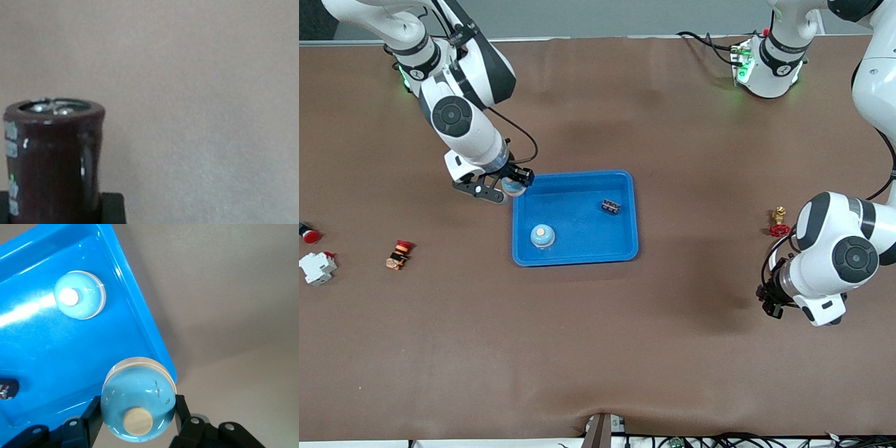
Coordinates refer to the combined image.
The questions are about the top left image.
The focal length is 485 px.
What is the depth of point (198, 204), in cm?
25.2
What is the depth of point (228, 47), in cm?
23.8
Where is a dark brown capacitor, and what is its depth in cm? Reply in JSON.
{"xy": [54, 213], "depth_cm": 12.9}
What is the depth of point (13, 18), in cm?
24.0
